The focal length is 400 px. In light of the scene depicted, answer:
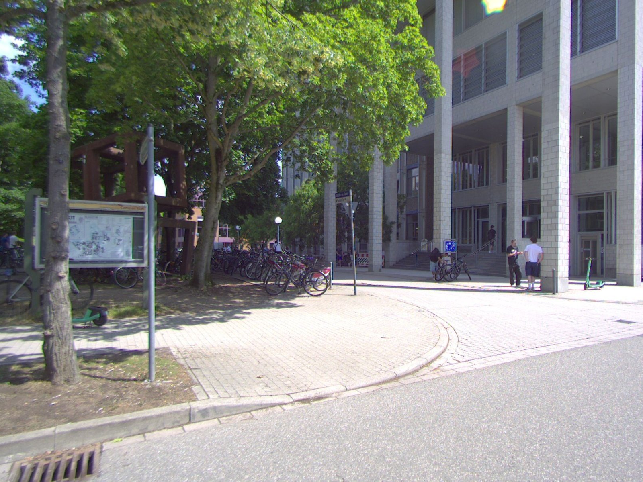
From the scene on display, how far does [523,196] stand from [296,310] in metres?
22.7

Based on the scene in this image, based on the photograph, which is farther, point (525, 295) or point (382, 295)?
point (525, 295)

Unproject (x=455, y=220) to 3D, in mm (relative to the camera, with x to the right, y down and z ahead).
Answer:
(10792, -1565, 31335)

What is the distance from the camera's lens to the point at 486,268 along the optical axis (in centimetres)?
2242

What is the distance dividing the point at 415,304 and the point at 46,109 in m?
7.97

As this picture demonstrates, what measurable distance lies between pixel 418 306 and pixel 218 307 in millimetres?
4654

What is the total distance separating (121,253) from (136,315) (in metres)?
1.22

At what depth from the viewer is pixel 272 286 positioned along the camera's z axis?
474 inches

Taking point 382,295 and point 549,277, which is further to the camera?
point 549,277

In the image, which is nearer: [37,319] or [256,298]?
[37,319]

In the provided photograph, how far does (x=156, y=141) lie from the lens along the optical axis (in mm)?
13865

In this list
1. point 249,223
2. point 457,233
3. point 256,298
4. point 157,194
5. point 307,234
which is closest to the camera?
point 256,298

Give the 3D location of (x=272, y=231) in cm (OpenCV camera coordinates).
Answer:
(-563, -110, 4659)

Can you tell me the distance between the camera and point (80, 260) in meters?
7.79

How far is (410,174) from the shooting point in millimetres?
37275

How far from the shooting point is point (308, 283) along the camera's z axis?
10954 millimetres

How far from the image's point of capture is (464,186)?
30.5 meters

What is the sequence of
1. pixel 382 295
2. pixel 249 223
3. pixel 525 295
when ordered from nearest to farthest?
pixel 382 295 → pixel 525 295 → pixel 249 223

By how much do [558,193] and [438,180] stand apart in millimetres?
5715

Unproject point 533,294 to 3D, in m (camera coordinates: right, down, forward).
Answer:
(6.84, 1.65, 12.38)

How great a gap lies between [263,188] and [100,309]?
1243 cm

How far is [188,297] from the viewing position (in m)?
9.77

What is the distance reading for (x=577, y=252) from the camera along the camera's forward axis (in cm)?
2323
